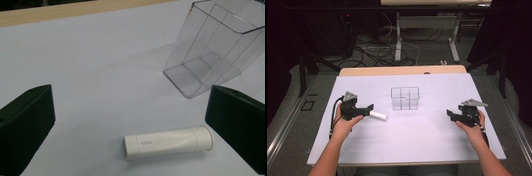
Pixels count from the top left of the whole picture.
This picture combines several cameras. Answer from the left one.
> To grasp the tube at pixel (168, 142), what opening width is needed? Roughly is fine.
0.02 m
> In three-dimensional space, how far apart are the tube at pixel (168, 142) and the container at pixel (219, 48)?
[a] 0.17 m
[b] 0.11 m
b
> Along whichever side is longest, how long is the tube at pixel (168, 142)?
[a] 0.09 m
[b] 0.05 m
a
